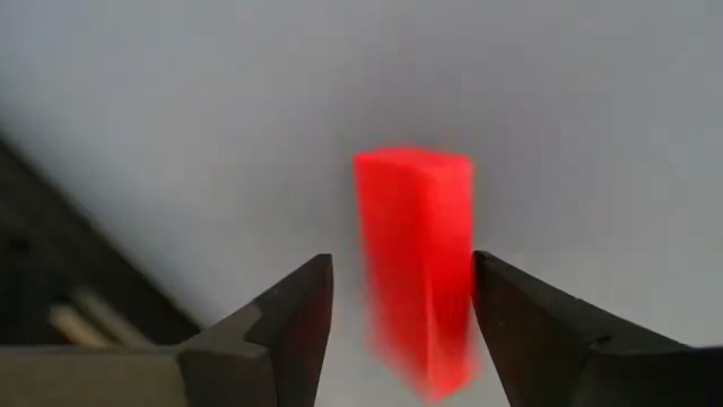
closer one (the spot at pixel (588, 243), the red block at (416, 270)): red block at (416, 270)
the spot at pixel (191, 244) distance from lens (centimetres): 12.5
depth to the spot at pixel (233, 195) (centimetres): 11.6
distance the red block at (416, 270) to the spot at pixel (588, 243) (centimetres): 6.2
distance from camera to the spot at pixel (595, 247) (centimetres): 11.6
